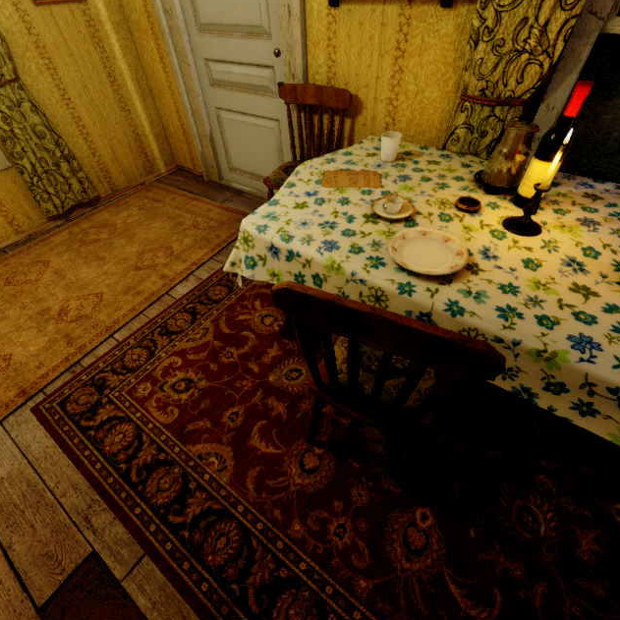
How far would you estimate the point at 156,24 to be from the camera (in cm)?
279

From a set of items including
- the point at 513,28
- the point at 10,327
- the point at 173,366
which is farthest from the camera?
the point at 10,327

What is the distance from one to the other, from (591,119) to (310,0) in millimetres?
1785

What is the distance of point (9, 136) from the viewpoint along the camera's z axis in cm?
256

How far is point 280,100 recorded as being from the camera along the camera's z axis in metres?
2.60

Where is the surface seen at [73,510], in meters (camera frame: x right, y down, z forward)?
(-1.10, 0.93, 1.46)

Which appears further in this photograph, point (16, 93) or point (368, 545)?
point (16, 93)

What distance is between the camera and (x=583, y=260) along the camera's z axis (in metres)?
1.18

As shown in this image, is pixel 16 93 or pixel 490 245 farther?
pixel 16 93

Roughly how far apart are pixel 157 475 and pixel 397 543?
114 cm

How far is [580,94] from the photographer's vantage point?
1130 mm

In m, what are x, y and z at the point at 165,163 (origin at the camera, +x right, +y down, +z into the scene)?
(-1.76, -1.78, 3.82)

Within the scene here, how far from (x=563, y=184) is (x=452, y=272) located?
3.41 feet

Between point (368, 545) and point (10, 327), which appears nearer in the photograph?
point (368, 545)

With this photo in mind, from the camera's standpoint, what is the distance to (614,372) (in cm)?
87

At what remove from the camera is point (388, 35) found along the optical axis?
6.10ft

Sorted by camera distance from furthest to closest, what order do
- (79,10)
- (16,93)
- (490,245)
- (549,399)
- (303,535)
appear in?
(79,10), (16,93), (303,535), (490,245), (549,399)

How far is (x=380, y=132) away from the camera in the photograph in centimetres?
223

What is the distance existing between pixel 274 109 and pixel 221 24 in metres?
0.70

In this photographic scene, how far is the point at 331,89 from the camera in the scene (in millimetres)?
2111

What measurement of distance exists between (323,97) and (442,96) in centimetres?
78

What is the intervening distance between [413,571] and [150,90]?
4520 mm

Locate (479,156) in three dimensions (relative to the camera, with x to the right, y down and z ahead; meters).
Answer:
(0.99, -0.89, 1.83)
